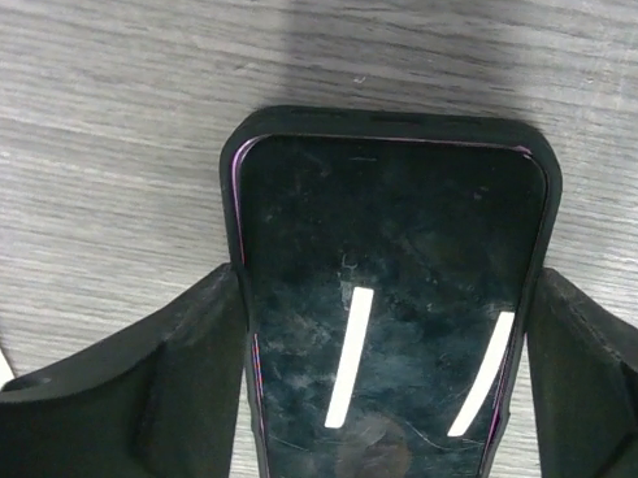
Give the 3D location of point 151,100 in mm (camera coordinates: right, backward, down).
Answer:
(-37, -130, -31)

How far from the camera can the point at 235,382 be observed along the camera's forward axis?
135 millimetres

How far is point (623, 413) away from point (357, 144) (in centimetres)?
6.9

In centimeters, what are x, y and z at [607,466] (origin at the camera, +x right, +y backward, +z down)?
(4.5, -8.4, 3.6)

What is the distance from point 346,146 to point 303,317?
0.048m

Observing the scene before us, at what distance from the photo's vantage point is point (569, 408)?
0.332 ft

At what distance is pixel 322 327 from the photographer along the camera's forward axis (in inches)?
5.66

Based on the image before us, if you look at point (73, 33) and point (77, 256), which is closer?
point (73, 33)

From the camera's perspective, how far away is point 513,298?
131 millimetres

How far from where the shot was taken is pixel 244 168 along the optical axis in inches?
4.82

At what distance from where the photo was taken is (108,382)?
81 mm

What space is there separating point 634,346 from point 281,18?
3.57 inches

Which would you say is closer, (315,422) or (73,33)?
(73,33)

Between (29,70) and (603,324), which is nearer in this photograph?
(603,324)

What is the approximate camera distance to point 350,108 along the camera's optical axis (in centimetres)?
12.4

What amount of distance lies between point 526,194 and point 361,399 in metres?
0.074

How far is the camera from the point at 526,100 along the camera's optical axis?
11.8cm

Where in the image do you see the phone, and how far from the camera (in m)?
(390, 316), 0.139 m
